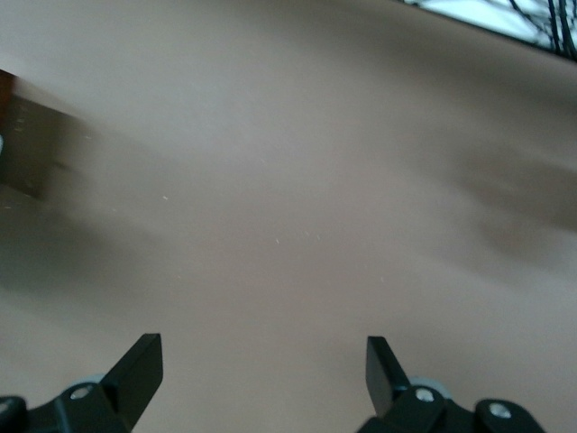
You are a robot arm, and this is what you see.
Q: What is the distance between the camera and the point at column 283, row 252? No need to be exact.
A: 61 centimeters
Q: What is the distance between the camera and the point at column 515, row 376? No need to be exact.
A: 58 centimeters
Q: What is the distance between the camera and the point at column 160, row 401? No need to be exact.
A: 65 centimeters
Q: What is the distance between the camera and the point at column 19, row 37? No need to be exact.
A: 65 centimeters
